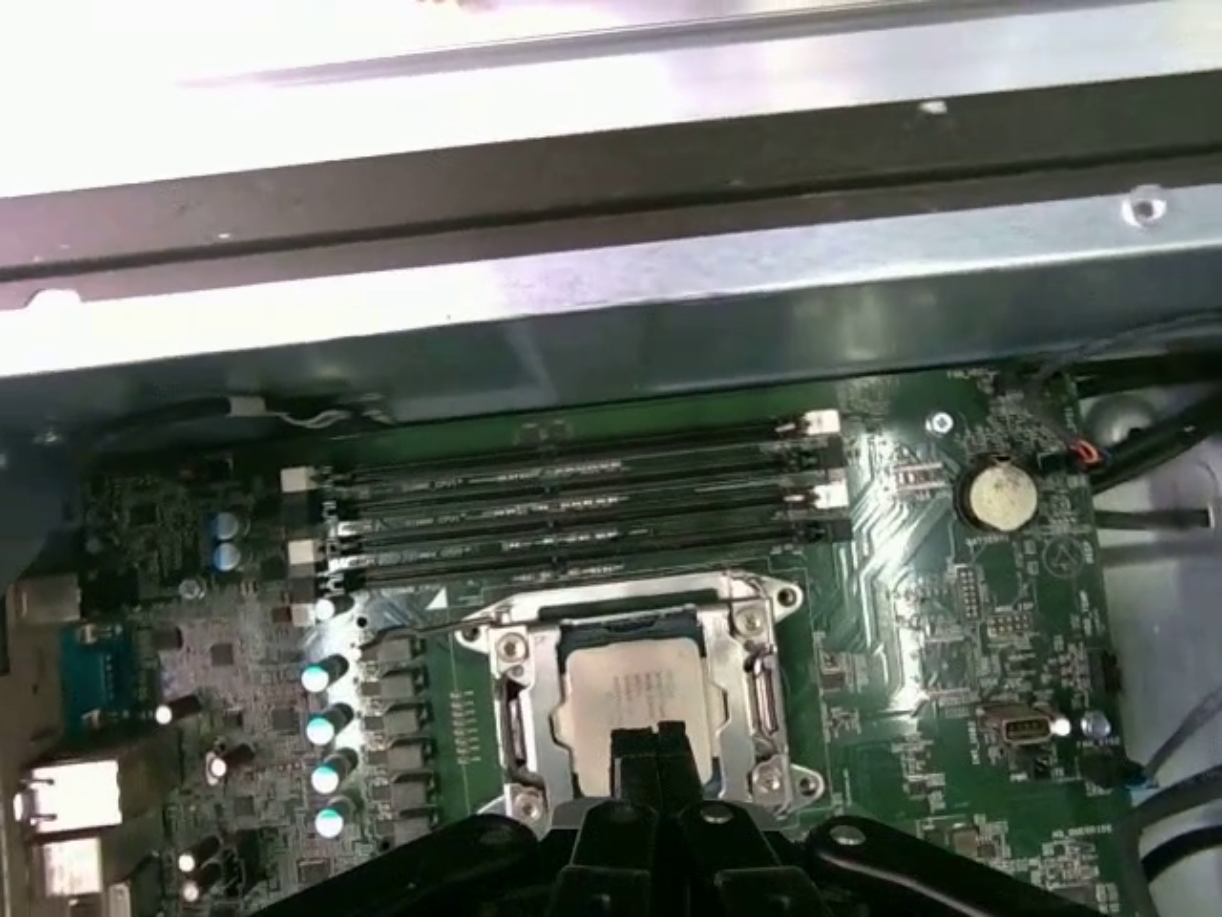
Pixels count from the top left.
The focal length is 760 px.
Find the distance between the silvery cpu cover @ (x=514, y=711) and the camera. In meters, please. approx. 0.219 meters
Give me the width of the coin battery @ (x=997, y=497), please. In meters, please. approx. 0.022 meters
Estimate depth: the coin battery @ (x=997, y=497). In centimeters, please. approx. 22.1 centimeters
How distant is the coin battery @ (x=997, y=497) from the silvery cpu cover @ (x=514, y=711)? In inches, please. approx. 6.1 inches
